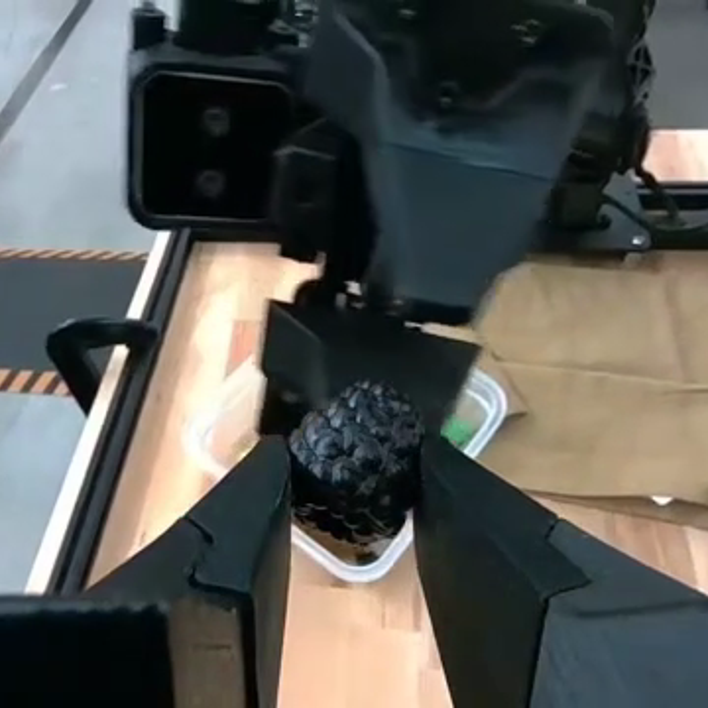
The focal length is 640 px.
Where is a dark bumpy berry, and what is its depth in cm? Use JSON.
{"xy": [354, 457], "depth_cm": 10.2}
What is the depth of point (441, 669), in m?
0.390
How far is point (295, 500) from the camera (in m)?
0.105
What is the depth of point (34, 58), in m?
2.777
